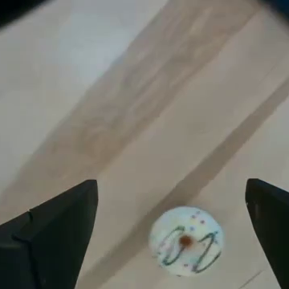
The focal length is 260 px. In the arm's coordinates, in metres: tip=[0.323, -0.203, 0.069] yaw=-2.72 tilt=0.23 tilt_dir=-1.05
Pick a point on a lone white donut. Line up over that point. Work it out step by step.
Lone white donut: at (184, 242)
Going straight down, the gripper lands at: (167, 160)
Error right in the image ≈ 0.012 m
Error up in the image ≈ -0.057 m
Image right, in the arm's axes = (cos(yaw), sin(yaw)) = (cos(-2.72), sin(-2.72)) = (-0.912, -0.409)
Image up, in the arm's axes = (-sin(yaw), cos(yaw)) = (0.409, -0.912)
Move = error right × image right + error up × image up = 0.012 × (-0.912, -0.409) + (-0.057) × (0.409, -0.912) = (-0.034, 0.047) m
Goal = tip + move = (0.323, -0.203) + (-0.034, 0.047) = (0.289, -0.156) m
Length of the move = √((-0.034)² + 0.047²) = 0.058 m
Lined up already (within 0.02 m)? 0.058 ≥ 0.02, so no
